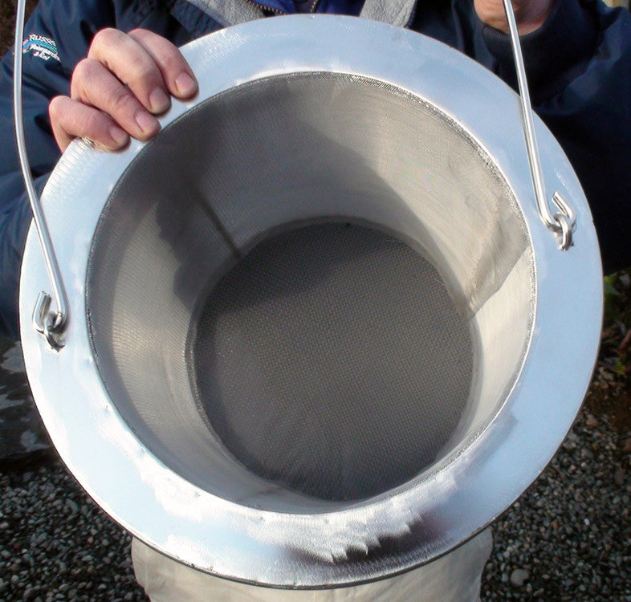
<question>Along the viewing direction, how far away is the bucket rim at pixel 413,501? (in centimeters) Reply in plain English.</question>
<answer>The bucket rim at pixel 413,501 appears at a camera distance of 50.1 centimeters.</answer>
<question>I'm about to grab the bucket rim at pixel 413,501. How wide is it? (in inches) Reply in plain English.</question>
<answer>From the image, the width of the bucket rim at pixel 413,501 is estimated at 12.2 inches.</answer>
